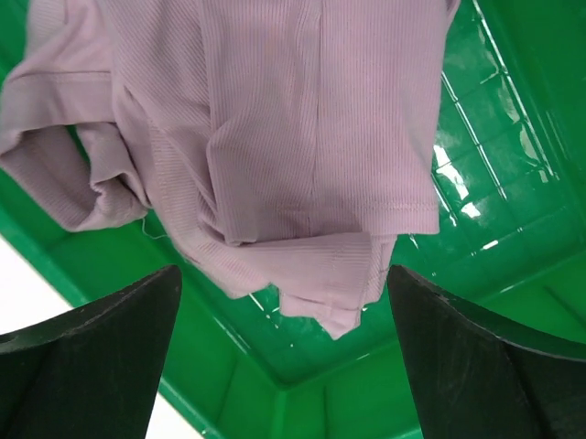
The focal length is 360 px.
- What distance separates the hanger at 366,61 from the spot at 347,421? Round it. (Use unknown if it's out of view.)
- unknown
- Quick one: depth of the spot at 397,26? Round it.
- The depth is 15 cm.
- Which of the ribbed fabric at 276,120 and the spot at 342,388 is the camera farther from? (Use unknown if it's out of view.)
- The farther one is the spot at 342,388.
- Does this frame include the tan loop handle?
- Nope.
